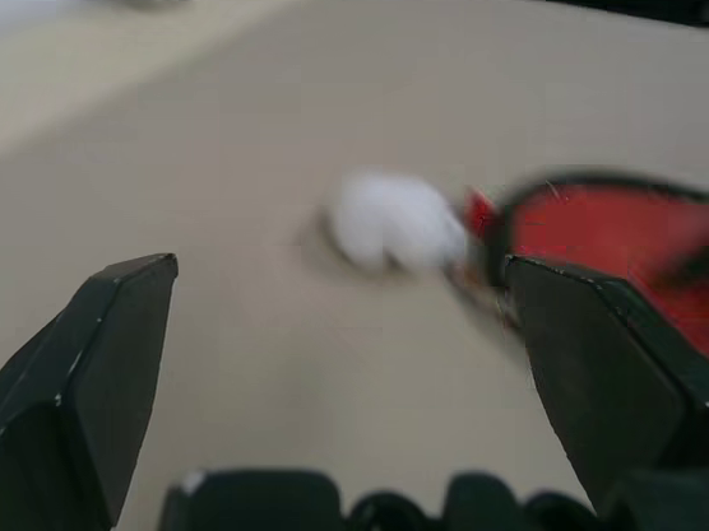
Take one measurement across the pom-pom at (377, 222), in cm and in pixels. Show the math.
Actual size ≈ 8.0 cm
Edges: (327, 222), (460, 222)
Apparent size = 460 - 327 = 133 px
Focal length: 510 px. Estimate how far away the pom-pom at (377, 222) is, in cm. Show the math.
Distance from the camera = focal length × actual size / apparent size = 510 × 8.0 / 133 = 30.7 cm
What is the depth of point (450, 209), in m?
0.31
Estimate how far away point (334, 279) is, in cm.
27.1
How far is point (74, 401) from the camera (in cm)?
6.0
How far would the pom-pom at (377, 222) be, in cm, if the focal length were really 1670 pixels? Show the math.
Distance from the camera = focal length × actual size / apparent size = 1670 × 8.0 / 133 = 100.5 cm
